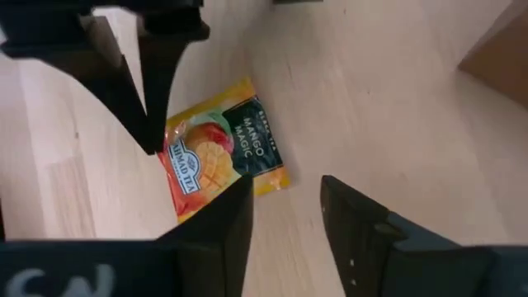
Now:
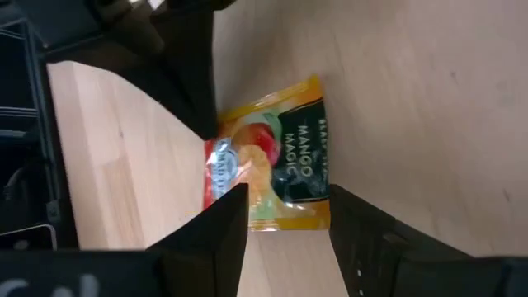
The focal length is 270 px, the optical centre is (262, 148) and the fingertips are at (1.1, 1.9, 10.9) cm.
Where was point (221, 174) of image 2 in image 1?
[185, 172]
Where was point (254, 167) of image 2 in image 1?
[215, 159]
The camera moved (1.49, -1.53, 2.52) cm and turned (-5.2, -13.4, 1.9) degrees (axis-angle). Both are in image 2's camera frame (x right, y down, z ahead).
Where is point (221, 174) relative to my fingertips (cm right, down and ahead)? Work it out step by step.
Same point in image 1: (185, 172)
Lens distortion: small
Corrected for the turn = (185, 172) rotated by (5.2, 13.4, -1.9) degrees = (251, 148)
Shift in x = 251 - 221 = 30 px
Pixels from centre = 251 - 262 = -11 px
Depth = (focal length * move right - pixels from centre * move ahead) / shift = (270 * 1.49 - (-11) * 2.52) / 30 = (402.3 - (-27.72)) / 30 = 430.02 / 30 = 14.3 cm
Right of the camera = (x - centre x) * depth / focal length = (221 - 262) * 14.3 / 270 = -2.2 cm
Down from the camera = (y - centre y) * depth / focal length = (174 - 148) * 14.3 / 270 = 1.4 cm
From the fingertips = (right, down, depth) - fingertips = (-2.2, 1.4, 14.3) - (1.1, 1.9, 10.9) = (-3.3, -0.5, 3.4) cm
Is that point where the fingertips would close? no
